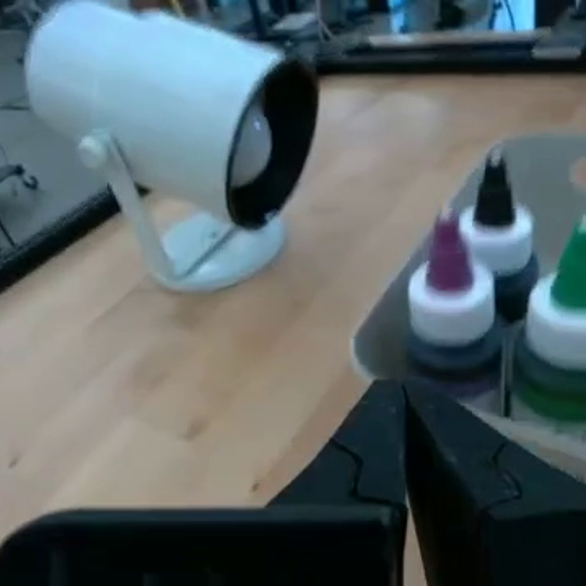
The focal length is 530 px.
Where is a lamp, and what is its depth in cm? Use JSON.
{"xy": [181, 104], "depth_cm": 28.1}
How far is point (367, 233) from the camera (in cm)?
39.3
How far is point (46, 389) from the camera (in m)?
0.316
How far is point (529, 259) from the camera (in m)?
0.195
